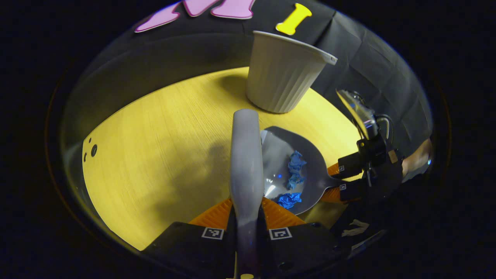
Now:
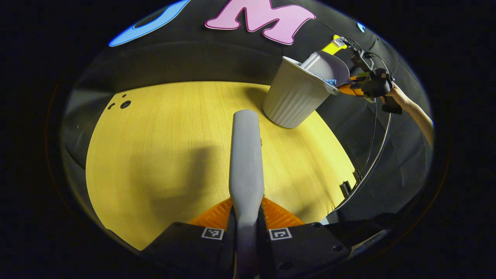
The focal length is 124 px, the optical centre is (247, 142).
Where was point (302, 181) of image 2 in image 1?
hidden
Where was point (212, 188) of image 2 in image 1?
hidden
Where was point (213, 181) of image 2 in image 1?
hidden
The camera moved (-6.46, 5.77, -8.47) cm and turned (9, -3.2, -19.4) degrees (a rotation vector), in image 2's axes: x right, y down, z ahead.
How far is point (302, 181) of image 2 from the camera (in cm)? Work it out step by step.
In image 1: hidden, so can't triangulate
Depth by eye ≈ 33.6 cm
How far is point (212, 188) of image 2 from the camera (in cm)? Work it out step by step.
In image 1: hidden, so can't triangulate
Depth by eye ≈ 25.6 cm
